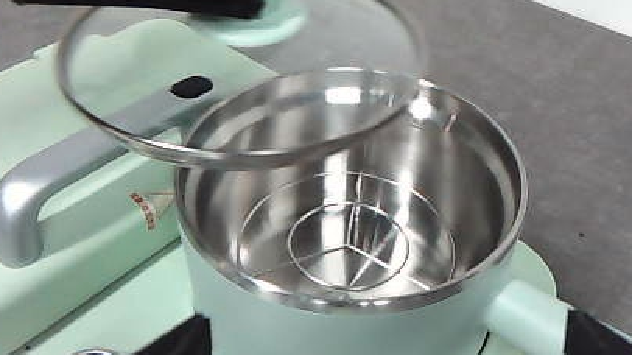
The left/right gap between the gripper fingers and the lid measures 6.5 inches to the left.
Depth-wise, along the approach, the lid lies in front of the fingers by 13.2 inches.
